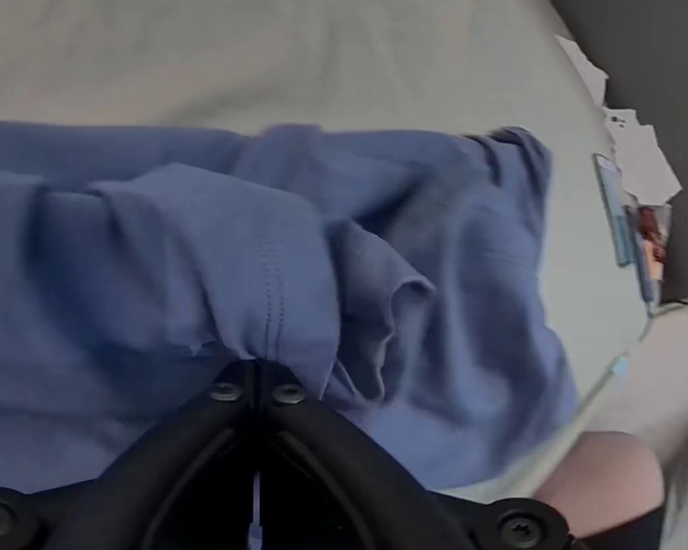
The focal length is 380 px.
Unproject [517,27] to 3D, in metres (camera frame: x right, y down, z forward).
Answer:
(0.260, -0.320, 0.425)

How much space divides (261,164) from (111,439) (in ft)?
0.35

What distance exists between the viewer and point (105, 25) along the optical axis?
0.11 metres

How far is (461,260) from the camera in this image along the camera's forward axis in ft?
0.49

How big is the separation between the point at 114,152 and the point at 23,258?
4.8 centimetres

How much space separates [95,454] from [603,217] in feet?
1.80

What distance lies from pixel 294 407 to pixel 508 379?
11.9cm

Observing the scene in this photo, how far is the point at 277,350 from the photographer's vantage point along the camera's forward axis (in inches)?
4.14

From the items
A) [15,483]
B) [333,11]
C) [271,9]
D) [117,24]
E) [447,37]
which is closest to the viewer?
[15,483]

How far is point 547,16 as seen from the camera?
609 mm

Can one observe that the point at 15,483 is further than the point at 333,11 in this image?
No

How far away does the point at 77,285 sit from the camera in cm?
8.6

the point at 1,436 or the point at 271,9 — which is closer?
the point at 1,436

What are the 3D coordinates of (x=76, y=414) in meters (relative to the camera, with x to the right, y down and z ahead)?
(-0.074, 0.045, 0.090)

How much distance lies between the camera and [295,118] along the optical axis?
0.16m

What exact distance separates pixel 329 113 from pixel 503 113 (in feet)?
0.66

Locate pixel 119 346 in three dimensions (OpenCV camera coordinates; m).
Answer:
(-0.061, 0.023, 0.094)

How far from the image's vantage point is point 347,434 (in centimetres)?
7.6

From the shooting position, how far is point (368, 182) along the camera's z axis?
0.14 metres

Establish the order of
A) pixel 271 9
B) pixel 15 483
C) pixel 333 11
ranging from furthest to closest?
pixel 333 11, pixel 271 9, pixel 15 483

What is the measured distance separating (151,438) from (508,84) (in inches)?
15.42

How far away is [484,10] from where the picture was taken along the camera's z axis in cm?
36.0

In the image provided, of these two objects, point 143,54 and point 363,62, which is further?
point 363,62
